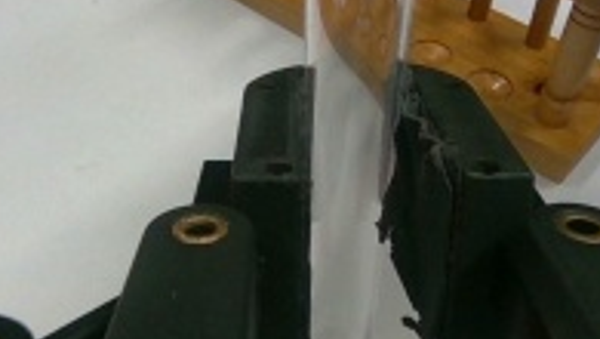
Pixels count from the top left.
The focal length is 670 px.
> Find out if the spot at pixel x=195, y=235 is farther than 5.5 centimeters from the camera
yes
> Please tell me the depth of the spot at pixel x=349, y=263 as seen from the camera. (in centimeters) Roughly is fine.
roughly 10 centimeters
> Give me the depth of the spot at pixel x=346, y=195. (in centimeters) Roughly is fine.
roughly 9 centimeters
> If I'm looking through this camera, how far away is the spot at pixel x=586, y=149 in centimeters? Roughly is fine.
roughly 27 centimeters
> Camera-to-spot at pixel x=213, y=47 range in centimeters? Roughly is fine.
roughly 32 centimeters
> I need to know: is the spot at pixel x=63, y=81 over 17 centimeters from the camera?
yes
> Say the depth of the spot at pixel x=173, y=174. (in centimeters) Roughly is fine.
roughly 27 centimeters
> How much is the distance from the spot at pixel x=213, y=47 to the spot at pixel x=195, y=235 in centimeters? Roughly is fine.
roughly 26 centimeters
